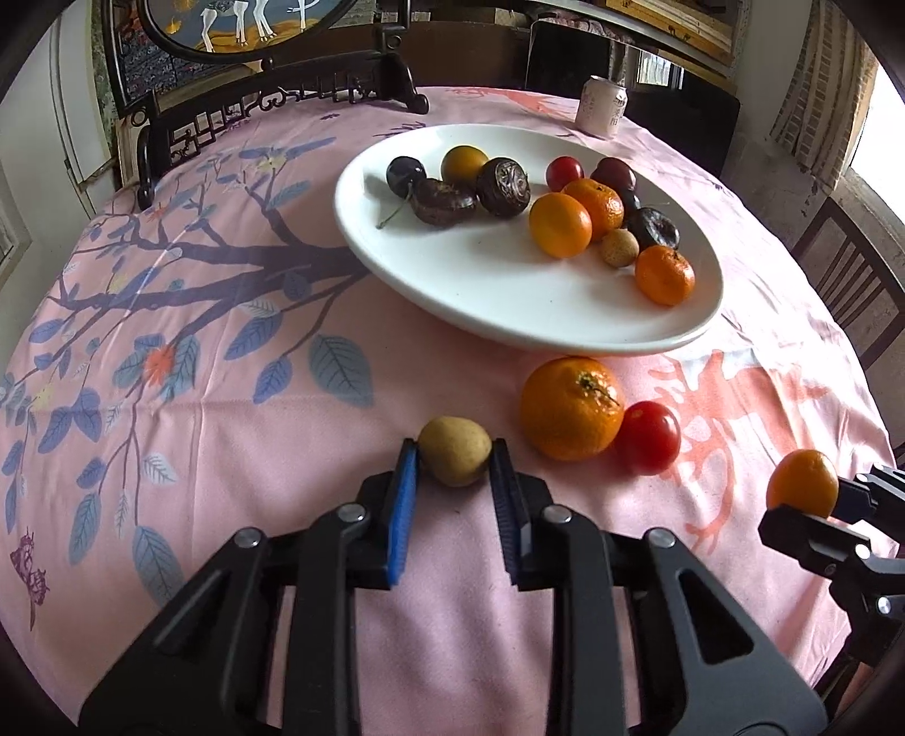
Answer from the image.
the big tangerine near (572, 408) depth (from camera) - 0.113 metres
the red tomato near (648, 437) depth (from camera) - 0.115 metres
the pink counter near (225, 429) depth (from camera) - 0.126 metres
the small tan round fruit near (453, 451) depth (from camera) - 0.112 metres
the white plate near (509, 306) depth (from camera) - 0.170 metres
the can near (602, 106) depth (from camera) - 0.349 metres
